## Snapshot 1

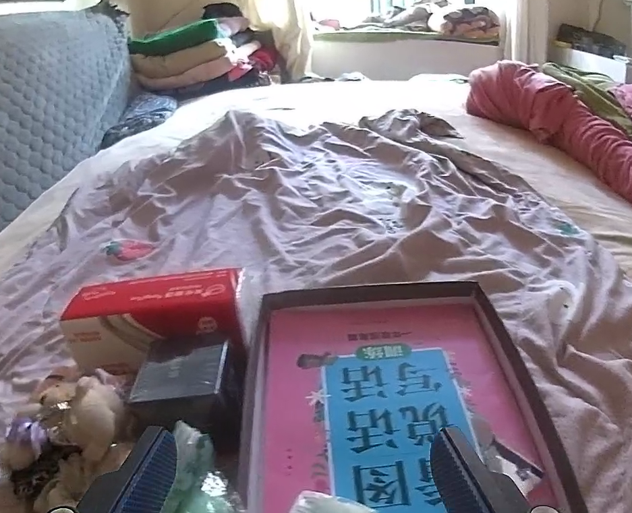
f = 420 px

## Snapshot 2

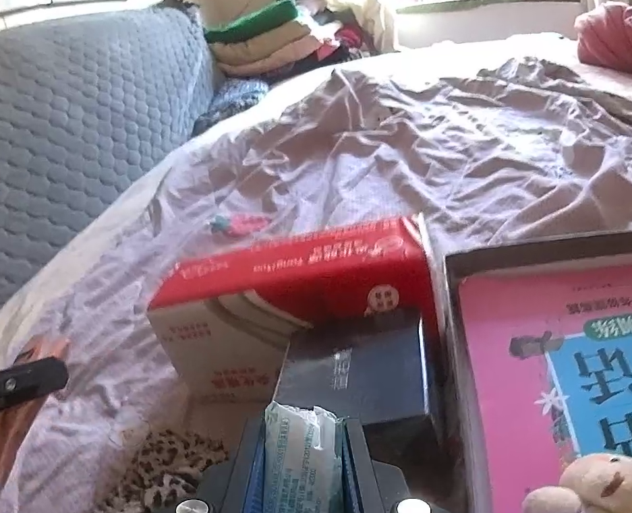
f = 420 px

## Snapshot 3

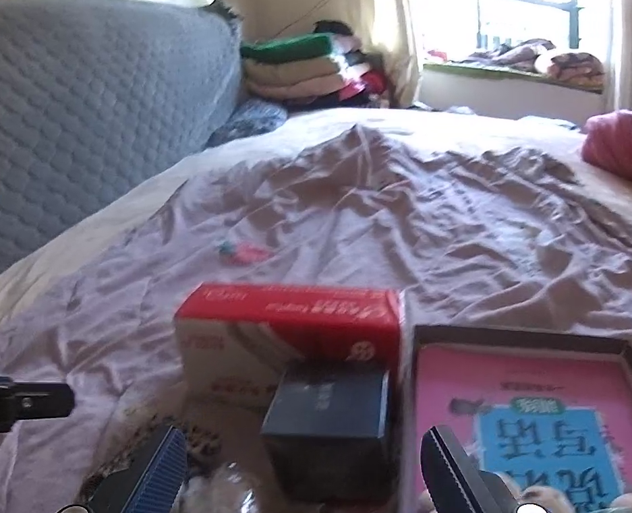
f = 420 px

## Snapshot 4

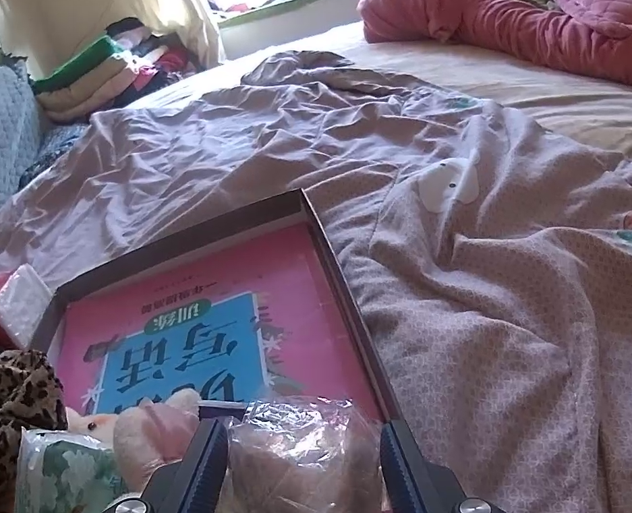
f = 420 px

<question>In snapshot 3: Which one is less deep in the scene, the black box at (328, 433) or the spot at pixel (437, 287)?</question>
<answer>the black box at (328, 433)</answer>
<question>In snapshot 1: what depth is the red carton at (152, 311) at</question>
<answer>333 mm</answer>
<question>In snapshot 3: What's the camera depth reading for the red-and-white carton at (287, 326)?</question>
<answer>295 mm</answer>
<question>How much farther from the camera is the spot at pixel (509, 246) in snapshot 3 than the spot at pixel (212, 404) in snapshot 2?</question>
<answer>290 mm</answer>
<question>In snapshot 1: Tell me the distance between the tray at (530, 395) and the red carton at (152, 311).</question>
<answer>322 mm</answer>
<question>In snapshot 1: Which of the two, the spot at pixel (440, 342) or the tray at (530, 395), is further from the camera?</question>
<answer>the spot at pixel (440, 342)</answer>
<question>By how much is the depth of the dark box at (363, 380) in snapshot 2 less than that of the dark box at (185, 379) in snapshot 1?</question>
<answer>111 mm</answer>
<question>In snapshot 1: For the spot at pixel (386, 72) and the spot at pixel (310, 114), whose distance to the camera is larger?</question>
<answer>the spot at pixel (386, 72)</answer>
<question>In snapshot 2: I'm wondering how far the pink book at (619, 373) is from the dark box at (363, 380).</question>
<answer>156 mm</answer>
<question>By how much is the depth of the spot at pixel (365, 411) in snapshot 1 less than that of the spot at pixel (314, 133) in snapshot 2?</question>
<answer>332 mm</answer>
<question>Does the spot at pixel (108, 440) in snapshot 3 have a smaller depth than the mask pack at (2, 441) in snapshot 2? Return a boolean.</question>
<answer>false</answer>
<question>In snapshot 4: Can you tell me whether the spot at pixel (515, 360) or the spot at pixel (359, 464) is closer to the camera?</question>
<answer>the spot at pixel (359, 464)</answer>
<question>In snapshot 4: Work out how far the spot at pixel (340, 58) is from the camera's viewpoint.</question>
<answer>873 mm</answer>
